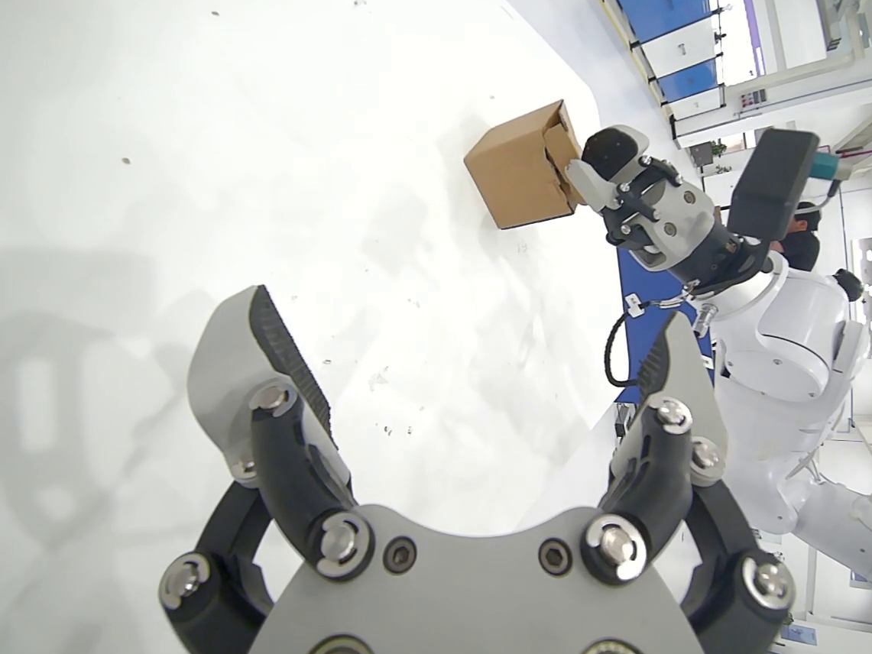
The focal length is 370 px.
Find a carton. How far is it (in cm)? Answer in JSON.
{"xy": [515, 176], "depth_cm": 33.4}
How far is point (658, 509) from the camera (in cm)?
6.8
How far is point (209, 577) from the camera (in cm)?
6.3
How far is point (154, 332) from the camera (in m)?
0.148
